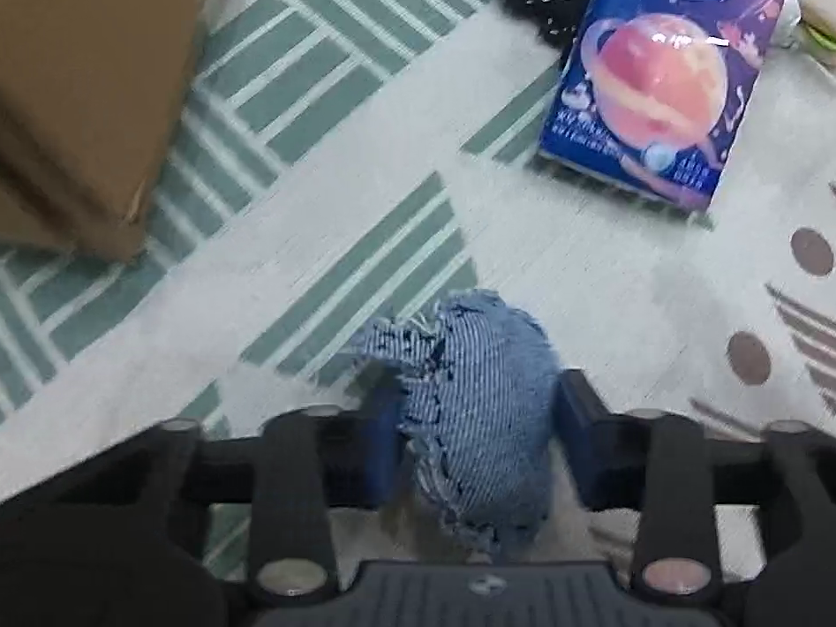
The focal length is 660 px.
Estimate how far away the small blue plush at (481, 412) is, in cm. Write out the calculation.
Actual size ≈ 5.3 cm
Edge pixels: (432, 311), (538, 528)
Apparent size = sqrt((538 - 432)^2 + (528 - 311)^2) = 242 px
Distance from the camera = focal length * actual size / apparent size = 660 * 5.3 / 242 = 14.5 cm
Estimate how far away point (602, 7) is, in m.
0.168
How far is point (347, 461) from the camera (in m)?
0.095
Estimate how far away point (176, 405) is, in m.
0.143
